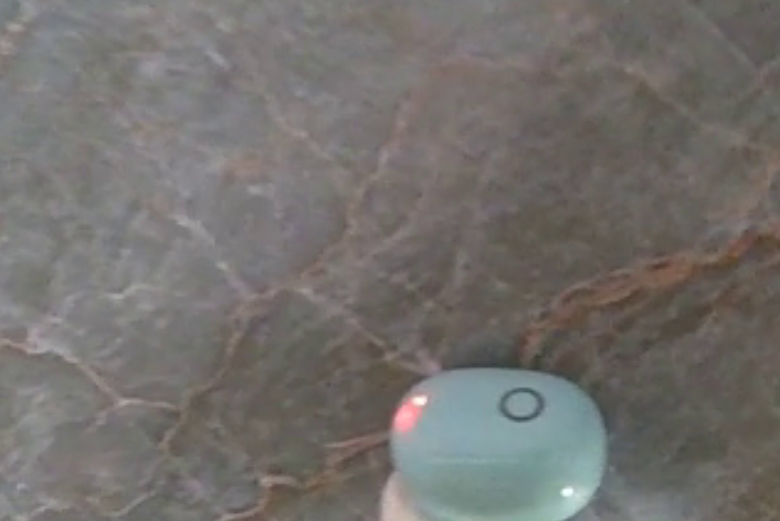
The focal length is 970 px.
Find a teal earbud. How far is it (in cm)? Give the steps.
Location: (494, 445)
Endpoints: (396, 470), (603, 470)
Apparent span = 603 - 396 = 207 px
Physical span ≈ 2.1 cm
Distance = focal length × physical span / apparent span = 970 × 2.1 / 207 = 9.8 cm
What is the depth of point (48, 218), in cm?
11.0
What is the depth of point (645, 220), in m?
0.093
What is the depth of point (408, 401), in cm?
9.8
